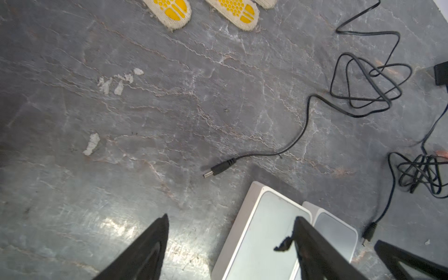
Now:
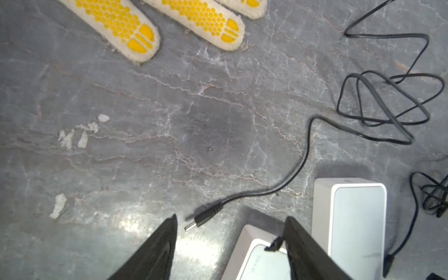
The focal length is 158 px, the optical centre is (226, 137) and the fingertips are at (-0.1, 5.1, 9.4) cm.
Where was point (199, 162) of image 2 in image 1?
[217, 120]
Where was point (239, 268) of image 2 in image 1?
[250, 212]
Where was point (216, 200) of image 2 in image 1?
[230, 156]
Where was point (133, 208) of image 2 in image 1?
[158, 155]
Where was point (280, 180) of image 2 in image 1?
[283, 145]
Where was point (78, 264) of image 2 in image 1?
[104, 201]
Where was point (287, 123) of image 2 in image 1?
[290, 97]
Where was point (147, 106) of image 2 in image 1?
[176, 66]
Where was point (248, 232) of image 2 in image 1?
[257, 185]
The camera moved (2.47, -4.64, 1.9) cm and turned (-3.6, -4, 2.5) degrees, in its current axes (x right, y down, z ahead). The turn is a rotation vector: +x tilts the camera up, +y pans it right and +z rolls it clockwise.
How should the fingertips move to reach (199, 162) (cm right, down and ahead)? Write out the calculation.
Match in image 1: (217, 120)
Lens distortion: small
Without the rotation = (217, 120) rotated by (3.6, 4, -2.5) degrees = (227, 110)
Parallax in y = 110 - 162 = -52 px
Pixels from centre = 110 - 137 = -27 px
Depth = (focal length * move down - pixels from centre * move ahead) / parallax = (158 * (-4.64) - (-27) * 1.9) / (-52) = (-733.12 - (-51.3)) / (-52) = -681.82 / (-52) = 13.1 cm
Right of the camera ≈ -2.3 cm
Down from the camera ≈ 1.9 cm
Offset = (right, down, depth) - fingertips = (-2.3, 1.9, 13.1) - (-0.1, 5.1, 9.4) = (-2.2, -3.2, 3.7) cm
Between the fingers? no
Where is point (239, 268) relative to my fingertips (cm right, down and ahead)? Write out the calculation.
Match in image 1: (250, 212)
Lens distortion: small
Without the rotation = (250, 212) rotated by (3.6, 4, -2.5) degrees = (264, 200)
Parallax in y = 200 - 268 = -68 px
Pixels from centre = 200 - 137 = 63 px
Depth = (focal length * move down - pixels from centre * move ahead) / parallax = (158 * (-4.64) - 63 * 1.9) / (-68) = (-733.12 - 119.7) / (-68) = -852.82 / (-68) = 12.5 cm
Right of the camera ≈ 1.0 cm
Down from the camera ≈ 9.7 cm
Offset = (right, down, depth) - fingertips = (1.0, 9.7, 12.5) - (-0.1, 5.1, 9.4) = (1.1, 4.6, 3.1) cm
Between the fingers? no
